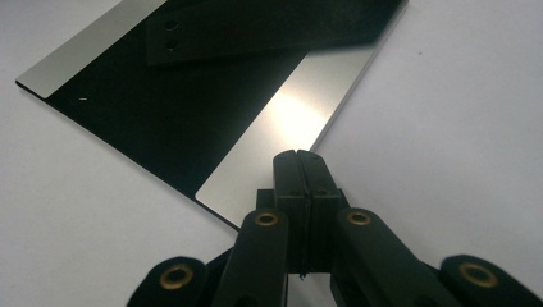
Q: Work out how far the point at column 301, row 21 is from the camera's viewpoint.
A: 0.15 m
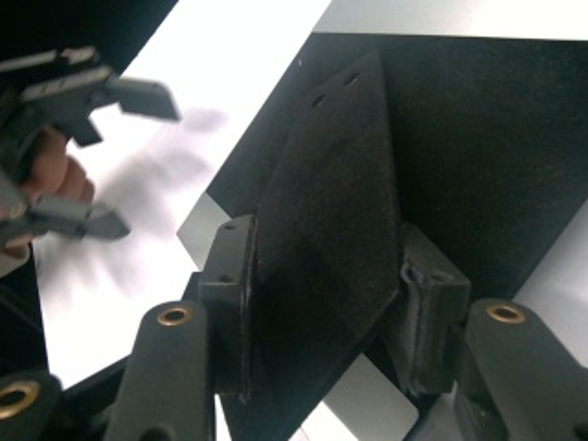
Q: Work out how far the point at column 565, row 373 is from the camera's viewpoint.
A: 0.05 m
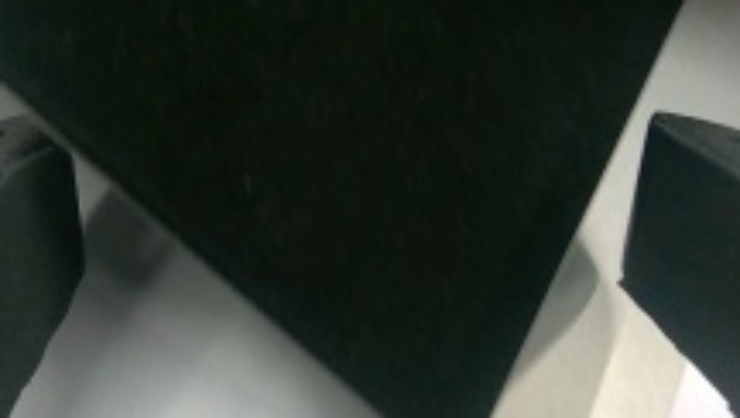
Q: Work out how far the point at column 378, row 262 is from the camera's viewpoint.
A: 0.09 m
